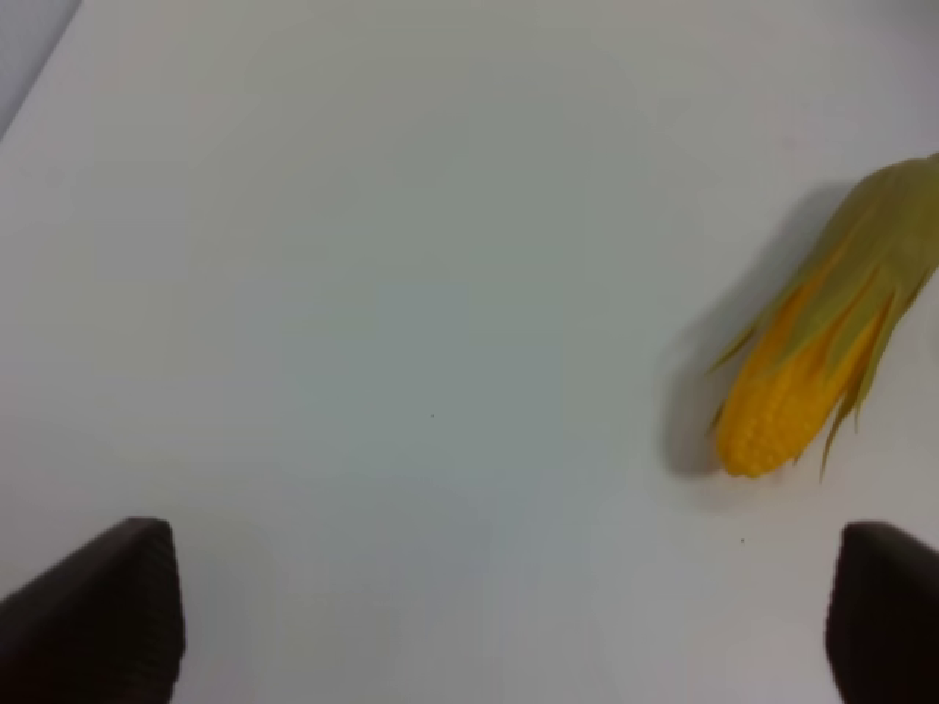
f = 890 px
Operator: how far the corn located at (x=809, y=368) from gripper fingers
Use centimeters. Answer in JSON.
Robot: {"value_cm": 26.3}
